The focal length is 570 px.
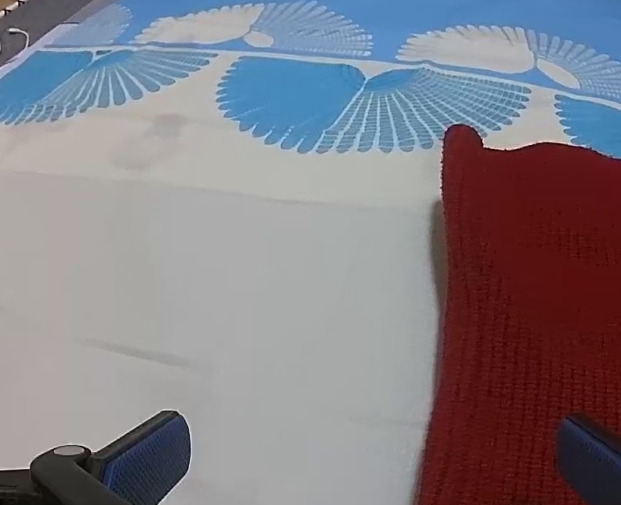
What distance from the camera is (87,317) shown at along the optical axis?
28.2 cm

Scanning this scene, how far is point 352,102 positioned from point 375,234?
15.0 cm

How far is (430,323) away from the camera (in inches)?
10.42

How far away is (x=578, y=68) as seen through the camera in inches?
18.42

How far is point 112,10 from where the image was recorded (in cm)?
63.5

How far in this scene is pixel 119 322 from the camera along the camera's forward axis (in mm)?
278

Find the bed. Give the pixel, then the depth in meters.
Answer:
(165, 260), 0.308 meters

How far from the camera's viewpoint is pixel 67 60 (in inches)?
21.10

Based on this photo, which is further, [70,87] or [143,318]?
[70,87]

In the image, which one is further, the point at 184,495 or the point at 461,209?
the point at 461,209

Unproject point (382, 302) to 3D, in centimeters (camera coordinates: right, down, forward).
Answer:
(3.5, 2.5, 27.6)

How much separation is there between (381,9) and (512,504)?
1.765ft

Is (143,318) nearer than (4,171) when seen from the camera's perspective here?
Yes

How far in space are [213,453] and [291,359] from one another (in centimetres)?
5.7

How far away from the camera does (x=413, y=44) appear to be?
502 mm

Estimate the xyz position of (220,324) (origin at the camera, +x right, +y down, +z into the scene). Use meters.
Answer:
(-0.044, 0.035, 0.272)

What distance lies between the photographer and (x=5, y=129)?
0.44 m
